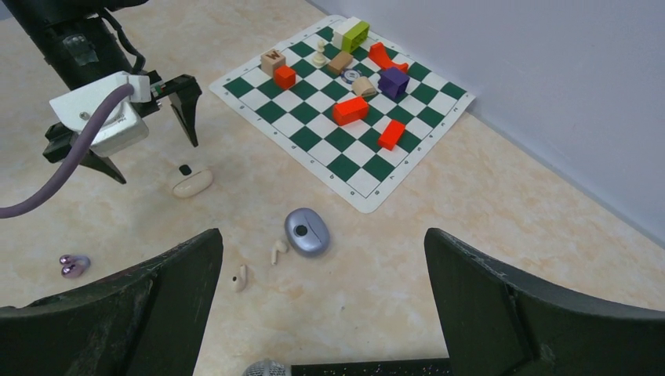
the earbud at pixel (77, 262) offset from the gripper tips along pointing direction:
10.0 centimetres
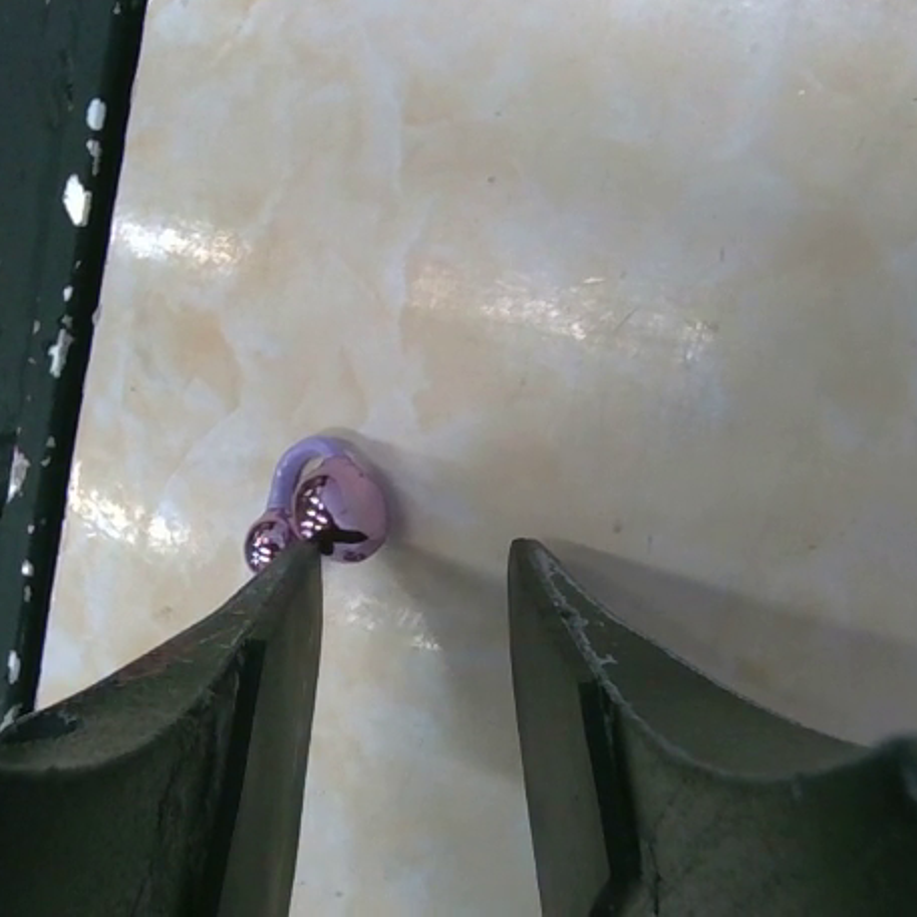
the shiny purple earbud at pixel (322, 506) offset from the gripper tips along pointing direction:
1.2 centimetres
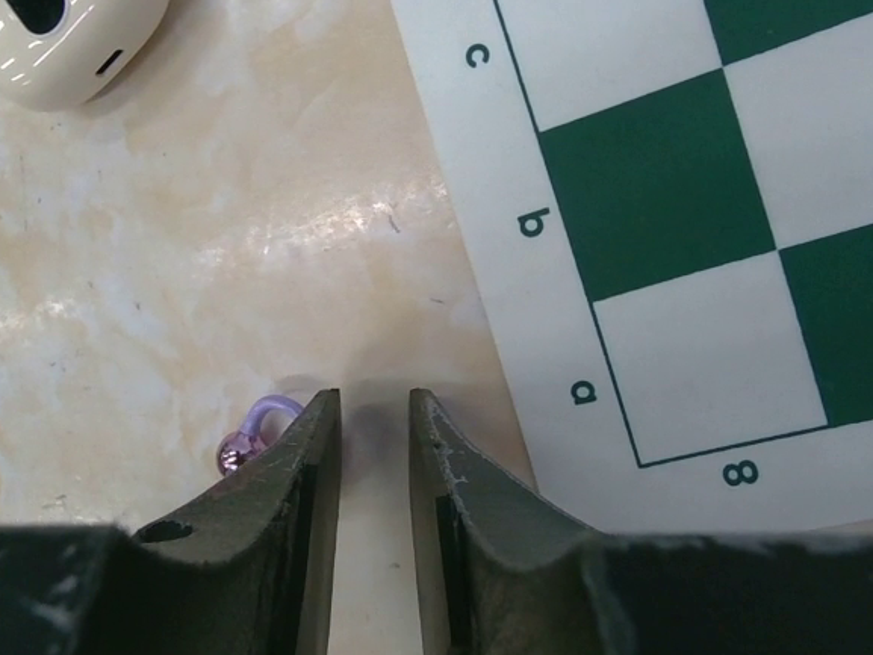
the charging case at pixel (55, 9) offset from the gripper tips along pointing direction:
6.1 centimetres
